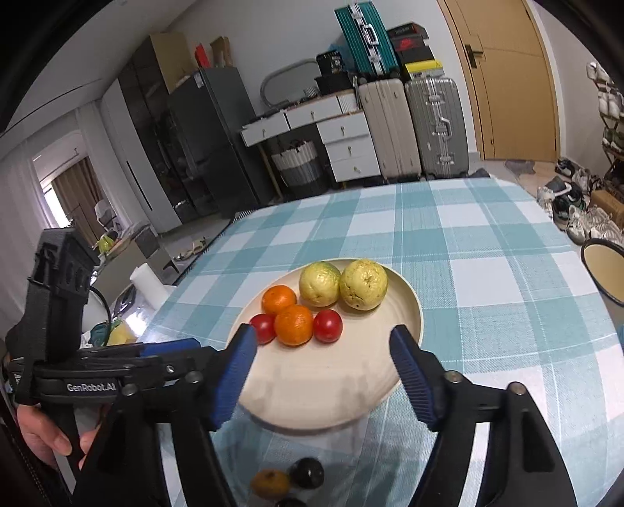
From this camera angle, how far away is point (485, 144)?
1.67 m

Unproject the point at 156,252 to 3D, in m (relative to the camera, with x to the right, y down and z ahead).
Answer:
(-1.308, -0.139, 1.546)

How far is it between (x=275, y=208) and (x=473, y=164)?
2041mm

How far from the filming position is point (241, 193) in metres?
2.19

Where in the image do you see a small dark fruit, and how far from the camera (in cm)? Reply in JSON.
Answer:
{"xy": [307, 472], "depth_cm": 12.5}

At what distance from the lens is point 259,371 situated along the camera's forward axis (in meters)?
0.23

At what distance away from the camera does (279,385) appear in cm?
21.3

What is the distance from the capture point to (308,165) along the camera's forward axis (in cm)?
188.2

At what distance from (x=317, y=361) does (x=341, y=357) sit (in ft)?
0.08

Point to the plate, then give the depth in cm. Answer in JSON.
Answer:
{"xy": [410, 300], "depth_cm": 22.3}

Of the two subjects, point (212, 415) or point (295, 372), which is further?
point (295, 372)

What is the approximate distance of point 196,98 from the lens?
61.57 inches

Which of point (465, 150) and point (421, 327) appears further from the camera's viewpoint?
point (465, 150)

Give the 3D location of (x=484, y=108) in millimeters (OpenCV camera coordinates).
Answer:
(1487, -1484, 1440)

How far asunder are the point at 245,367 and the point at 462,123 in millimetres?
1821

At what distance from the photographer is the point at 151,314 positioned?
23.50 inches

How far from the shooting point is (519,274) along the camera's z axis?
21.3cm

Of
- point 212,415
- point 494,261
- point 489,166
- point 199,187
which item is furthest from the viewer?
point 199,187

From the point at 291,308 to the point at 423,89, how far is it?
170.8 cm
